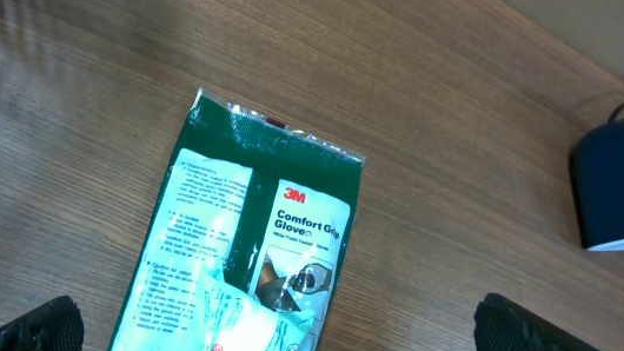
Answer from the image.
The scene depth at the green packet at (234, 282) is twenty-four centimetres.
From the hand's current position, the green packet is to the left.
